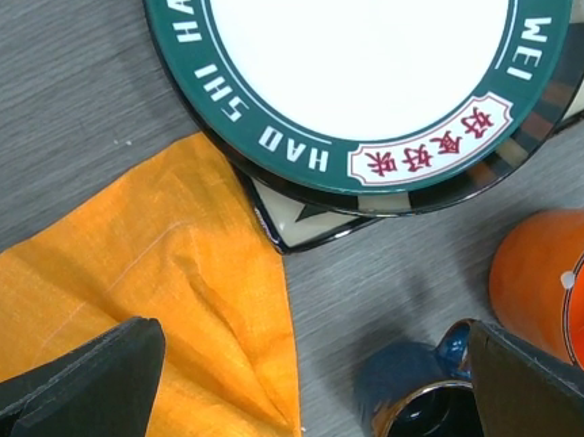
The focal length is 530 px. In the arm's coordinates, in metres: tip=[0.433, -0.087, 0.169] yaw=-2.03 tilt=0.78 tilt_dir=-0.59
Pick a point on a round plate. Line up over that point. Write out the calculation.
Round plate: at (369, 66)
Where the gripper would land: (283, 273)
Gap right in the picture ≈ 0.041 m
Gap up in the picture ≈ 0.104 m
Picture right, in the arm's axes = (cos(yaw), sin(yaw)) = (cos(-2.03), sin(-2.03)) = (-0.443, -0.896)
Picture up, in the arm's axes = (-sin(yaw), cos(yaw)) = (0.896, -0.443)
Move = gap right * picture right + gap up * picture up = 0.041 * (-0.443, -0.896) + 0.104 * (0.896, -0.443) = (0.075, -0.083) m
Goal = tip + move = (0.433, -0.087) + (0.075, -0.083) = (0.508, -0.170) m
Length of the move = sqrt(0.075^2 + (-0.083)^2) = 0.112 m
Lined up already (within 0.02 m)? 0.112 >= 0.02, so no
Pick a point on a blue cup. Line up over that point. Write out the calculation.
Blue cup: at (413, 386)
Where the gripper would land: (283, 273)
Gap right in the picture ≈ 0.054 m
Gap up in the picture ≈ -0.045 m
Picture right, in the arm's axes = (cos(yaw), sin(yaw)) = (cos(-2.03), sin(-2.03)) = (-0.443, -0.896)
Picture up, in the arm's axes = (-sin(yaw), cos(yaw)) = (0.896, -0.443)
Move = gap right * picture right + gap up * picture up = 0.054 * (-0.443, -0.896) + (-0.045) * (0.896, -0.443) = (-0.064, -0.028) m
Goal = tip + move = (0.433, -0.087) + (-0.064, -0.028) = (0.369, -0.115) m
Length of the move = sqrt((-0.064)^2 + (-0.028)^2) = 0.070 m
Lined up already (within 0.02 m)? 0.070 >= 0.02, so no
